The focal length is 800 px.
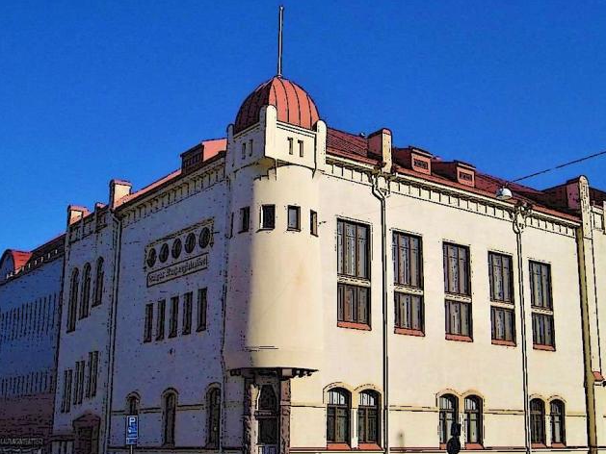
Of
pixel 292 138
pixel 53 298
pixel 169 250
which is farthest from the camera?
pixel 53 298

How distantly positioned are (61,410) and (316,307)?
1966 centimetres

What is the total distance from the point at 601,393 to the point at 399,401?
1233 cm

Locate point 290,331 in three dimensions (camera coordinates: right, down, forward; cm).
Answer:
(-40, 338, 2605)

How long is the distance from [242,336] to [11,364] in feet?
97.3

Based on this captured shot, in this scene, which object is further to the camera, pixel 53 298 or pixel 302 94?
pixel 53 298

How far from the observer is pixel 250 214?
89.7ft

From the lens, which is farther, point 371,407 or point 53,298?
point 53,298

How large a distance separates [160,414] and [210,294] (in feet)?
18.4

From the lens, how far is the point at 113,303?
36358 mm

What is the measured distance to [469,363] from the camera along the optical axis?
31.6 meters

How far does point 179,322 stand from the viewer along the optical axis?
101ft

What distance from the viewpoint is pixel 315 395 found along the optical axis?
87.8 ft

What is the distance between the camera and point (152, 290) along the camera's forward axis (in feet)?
109

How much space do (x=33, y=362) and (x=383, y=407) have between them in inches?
1026

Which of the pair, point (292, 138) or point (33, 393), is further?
point (33, 393)

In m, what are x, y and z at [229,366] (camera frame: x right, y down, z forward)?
(-2.42, 4.63, 26.66)

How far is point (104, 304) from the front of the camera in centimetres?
3738

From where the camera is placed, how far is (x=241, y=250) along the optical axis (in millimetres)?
27351

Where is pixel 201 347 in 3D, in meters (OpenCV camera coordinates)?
(-3.64, 4.36, 29.11)

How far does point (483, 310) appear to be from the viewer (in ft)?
107

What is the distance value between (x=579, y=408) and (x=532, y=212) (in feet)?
29.5

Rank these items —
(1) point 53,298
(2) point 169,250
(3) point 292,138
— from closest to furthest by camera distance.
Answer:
1. (3) point 292,138
2. (2) point 169,250
3. (1) point 53,298
